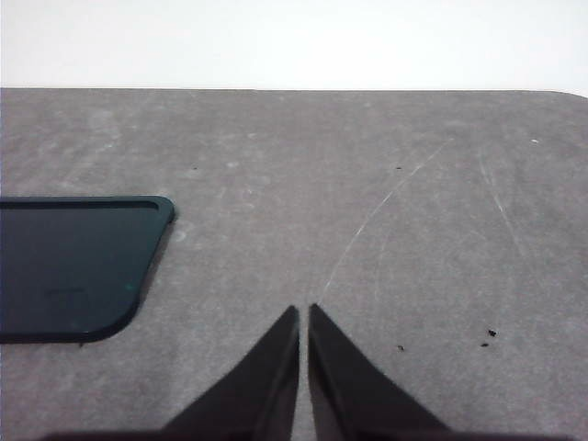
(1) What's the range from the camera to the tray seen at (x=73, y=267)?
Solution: 30.6 cm
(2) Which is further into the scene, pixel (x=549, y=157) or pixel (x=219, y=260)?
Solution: Pixel (x=549, y=157)
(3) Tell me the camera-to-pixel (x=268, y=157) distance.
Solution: 47.7 cm
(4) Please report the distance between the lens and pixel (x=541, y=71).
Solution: 67.6 cm
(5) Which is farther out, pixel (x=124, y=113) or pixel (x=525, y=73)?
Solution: Pixel (x=525, y=73)
